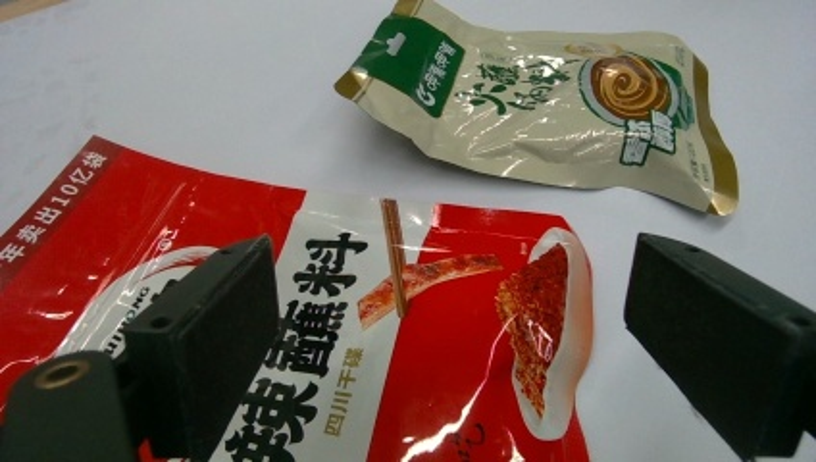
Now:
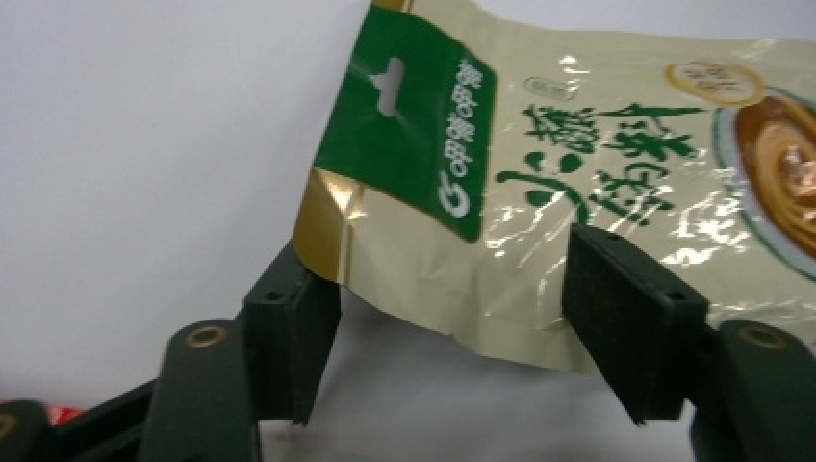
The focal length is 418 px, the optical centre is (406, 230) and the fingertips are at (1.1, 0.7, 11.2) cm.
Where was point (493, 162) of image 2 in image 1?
[454, 88]
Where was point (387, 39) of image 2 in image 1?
[397, 25]
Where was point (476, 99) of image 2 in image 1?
[449, 60]
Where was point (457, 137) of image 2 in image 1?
[433, 73]
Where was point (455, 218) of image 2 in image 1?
[425, 105]
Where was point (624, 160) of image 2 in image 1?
[531, 87]
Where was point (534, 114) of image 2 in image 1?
[483, 67]
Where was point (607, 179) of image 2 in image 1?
[519, 95]
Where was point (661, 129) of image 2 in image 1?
[554, 71]
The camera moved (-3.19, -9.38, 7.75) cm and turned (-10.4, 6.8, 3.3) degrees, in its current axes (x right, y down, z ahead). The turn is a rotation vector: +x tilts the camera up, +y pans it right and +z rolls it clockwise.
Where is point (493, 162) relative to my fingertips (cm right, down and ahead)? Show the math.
Match in image 1: (454, 88)
Lens distortion: small
With the camera's turn undone = (454, 88) rotated by (10.4, -6.8, -3.3) degrees = (395, -4)
Disparity in y = -4 - 162 = -166 px
Pixels from centre = -4 - 230 = -234 px
Depth = (focal length * move down - pixels from centre * move ahead) / disparity = (418 * (-9.38) - (-234) * 7.75) / (-166) = (-3920.84 - (-1813.5)) / (-166) = -2107.34 / (-166) = 12.7 cm
Right of the camera = (x - centre x) * depth / focal length = (493 - 406) * 12.7 / 418 = 2.6 cm
Down from the camera = (y - centre y) * depth / focal length = (162 - 230) * 12.7 / 418 = -2.1 cm
Offset = (right, down, depth) - fingertips = (2.6, -2.1, 12.7) - (1.1, 0.7, 11.2) = (1.5, -2.8, 1.5) cm
Between the fingers? no
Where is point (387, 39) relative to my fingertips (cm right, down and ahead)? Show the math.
Match in image 1: (397, 25)
Lens distortion: small
With the camera's turn undone = (397, 25) rotated by (10.4, -6.8, -3.3) degrees = (327, -80)
Disparity in y = -80 - 39 = -119 px
Pixels from centre = -80 - 230 = -310 px
Depth = (focal length * move down - pixels from centre * move ahead) / disparity = (418 * (-9.38) - (-310) * 7.75) / (-119) = (-3920.84 - (-2402.5)) / (-119) = -1518.34 / (-119) = 12.8 cm
Right of the camera = (x - centre x) * depth / focal length = (387 - 406) * 12.8 / 418 = -0.6 cm
Down from the camera = (y - centre y) * depth / focal length = (39 - 230) * 12.8 / 418 = -5.8 cm
Offset = (right, down, depth) - fingertips = (-0.6, -5.8, 12.8) - (1.1, 0.7, 11.2) = (-1.7, -6.5, 1.6) cm
Between the fingers? no
